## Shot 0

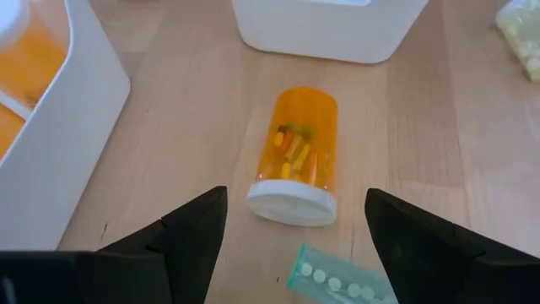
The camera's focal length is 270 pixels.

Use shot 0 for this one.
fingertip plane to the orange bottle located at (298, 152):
4 cm
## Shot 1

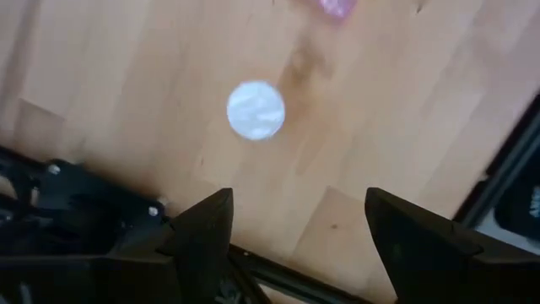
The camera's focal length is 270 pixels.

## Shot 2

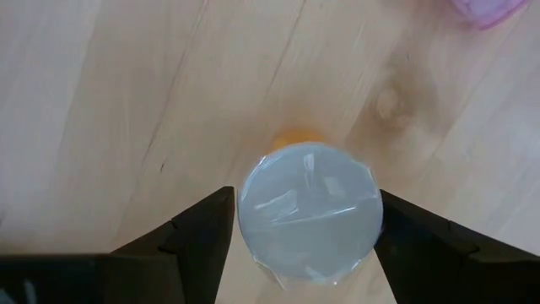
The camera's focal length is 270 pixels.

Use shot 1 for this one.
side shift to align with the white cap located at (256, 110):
Left: 2 cm
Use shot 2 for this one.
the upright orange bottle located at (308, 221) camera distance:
9 cm
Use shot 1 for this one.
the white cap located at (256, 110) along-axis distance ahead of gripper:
11 cm
